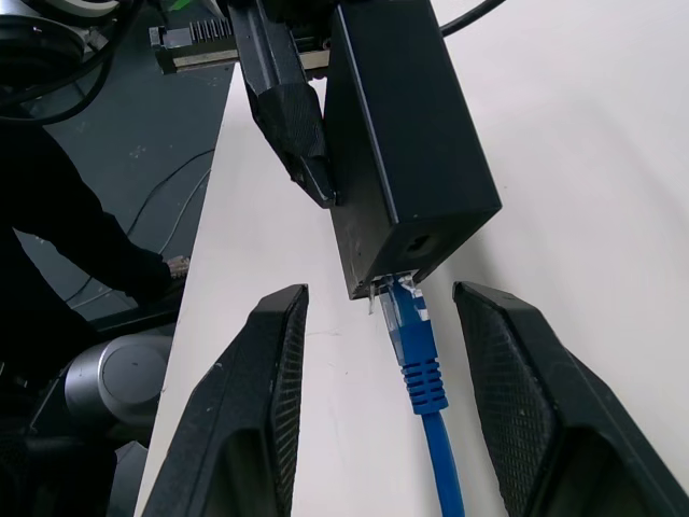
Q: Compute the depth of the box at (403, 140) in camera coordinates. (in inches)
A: Maybe 3.3 in.
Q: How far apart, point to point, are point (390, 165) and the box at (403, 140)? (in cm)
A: roughly 0.7 cm
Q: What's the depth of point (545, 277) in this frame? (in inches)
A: I'd say 8.1 in.
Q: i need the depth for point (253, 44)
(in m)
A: That's 0.116 m.
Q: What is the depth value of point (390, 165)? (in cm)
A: It's roughly 8.3 cm from the lens.
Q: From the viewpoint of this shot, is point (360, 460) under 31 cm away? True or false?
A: True
